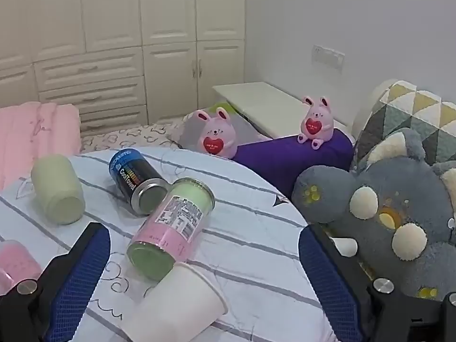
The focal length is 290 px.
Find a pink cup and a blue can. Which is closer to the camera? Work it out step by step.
Pink cup: pixel (11, 264), depth ~ 25.4 cm
Blue can: pixel (143, 187), depth ~ 39.6 cm
Compare the depths: 25.4 < 39.6
Closer to the camera: pink cup
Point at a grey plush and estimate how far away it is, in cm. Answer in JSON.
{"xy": [410, 187], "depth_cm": 60.1}
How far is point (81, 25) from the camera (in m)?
1.71
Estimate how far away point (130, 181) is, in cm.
40.8
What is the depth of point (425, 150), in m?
0.66
